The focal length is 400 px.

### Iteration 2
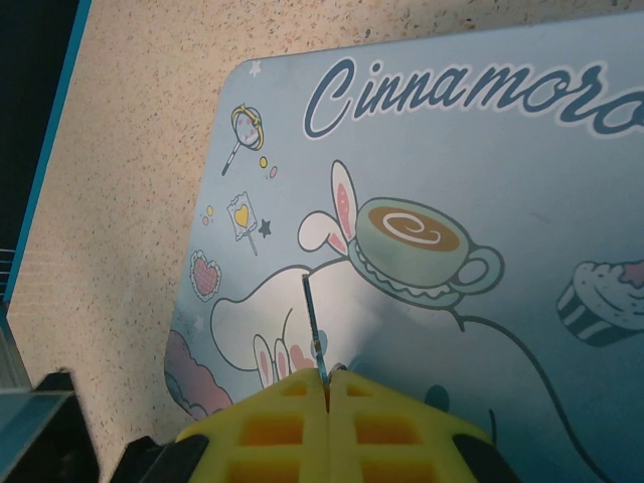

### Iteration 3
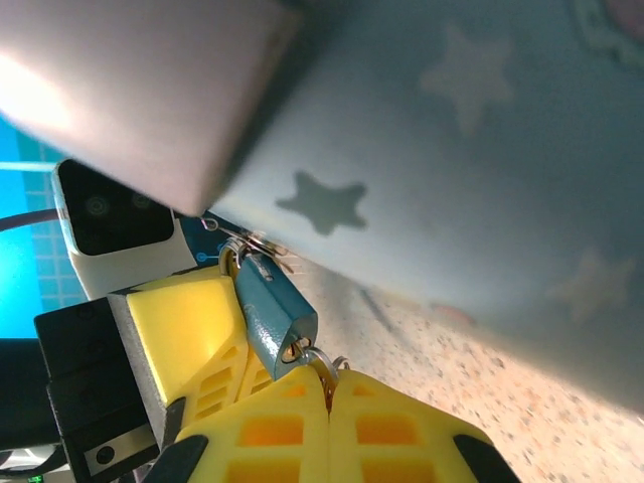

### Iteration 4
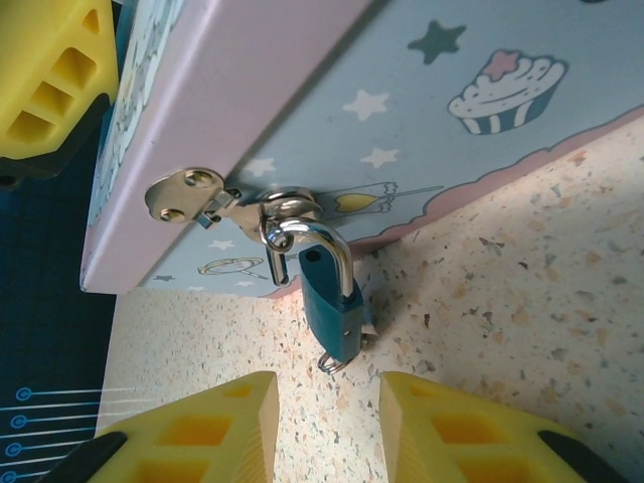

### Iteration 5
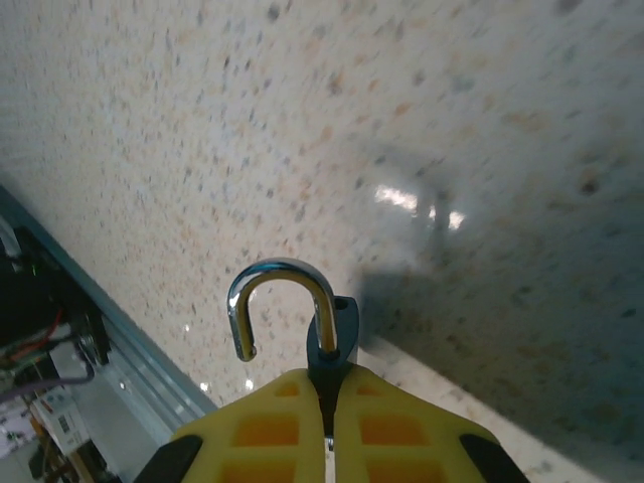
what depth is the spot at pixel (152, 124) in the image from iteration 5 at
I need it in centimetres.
15.1 centimeters.
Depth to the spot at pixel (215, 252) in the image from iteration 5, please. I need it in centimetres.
15.3 centimeters.
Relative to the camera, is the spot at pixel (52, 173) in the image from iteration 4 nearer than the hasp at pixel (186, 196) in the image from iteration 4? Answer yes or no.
No.
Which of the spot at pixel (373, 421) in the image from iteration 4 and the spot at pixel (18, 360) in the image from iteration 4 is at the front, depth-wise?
The spot at pixel (373, 421) in the image from iteration 4.
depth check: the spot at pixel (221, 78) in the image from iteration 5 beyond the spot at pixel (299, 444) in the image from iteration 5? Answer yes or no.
Yes.
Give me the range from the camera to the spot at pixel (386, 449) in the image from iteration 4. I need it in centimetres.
8.7 centimeters.
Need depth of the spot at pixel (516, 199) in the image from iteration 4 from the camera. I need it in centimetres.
8.8 centimeters.
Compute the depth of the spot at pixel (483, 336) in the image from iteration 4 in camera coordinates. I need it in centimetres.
9.0 centimeters.
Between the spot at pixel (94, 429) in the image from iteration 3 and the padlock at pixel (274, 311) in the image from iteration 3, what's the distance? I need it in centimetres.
10.5 centimeters.
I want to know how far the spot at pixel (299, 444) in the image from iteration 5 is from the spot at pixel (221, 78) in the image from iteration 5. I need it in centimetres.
9.8 centimeters.
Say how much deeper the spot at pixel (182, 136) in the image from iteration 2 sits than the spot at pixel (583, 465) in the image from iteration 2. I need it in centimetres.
23.7 centimeters.
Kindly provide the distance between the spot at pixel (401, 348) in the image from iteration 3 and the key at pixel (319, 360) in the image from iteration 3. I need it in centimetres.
15.4 centimeters.
